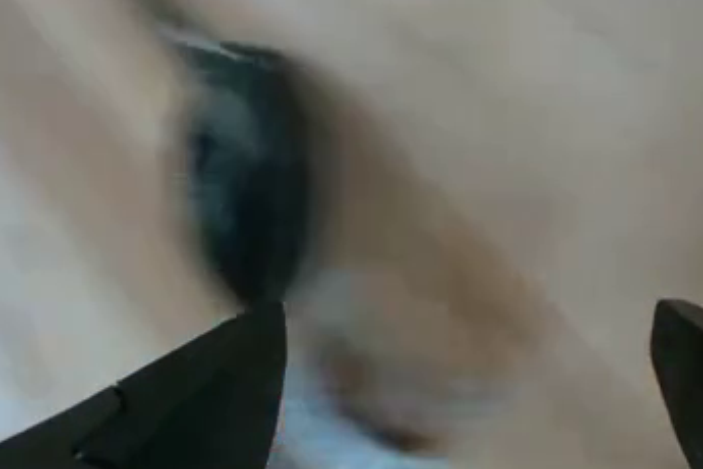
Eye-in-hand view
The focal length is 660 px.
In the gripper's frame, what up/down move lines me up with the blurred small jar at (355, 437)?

Down 4.4 cm.

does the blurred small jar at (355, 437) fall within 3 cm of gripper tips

Nope.

